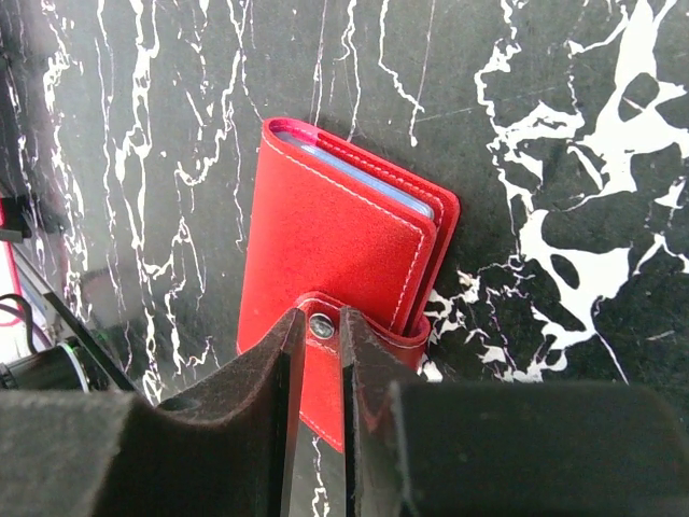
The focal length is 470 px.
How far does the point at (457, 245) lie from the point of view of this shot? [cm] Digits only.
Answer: 13.8
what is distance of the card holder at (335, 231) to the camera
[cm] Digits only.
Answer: 14.2
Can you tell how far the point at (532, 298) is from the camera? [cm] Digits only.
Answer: 12.7
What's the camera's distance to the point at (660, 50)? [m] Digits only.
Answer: 0.094
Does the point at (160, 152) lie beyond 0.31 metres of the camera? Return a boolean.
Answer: False
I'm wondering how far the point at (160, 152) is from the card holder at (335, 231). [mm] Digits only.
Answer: 144
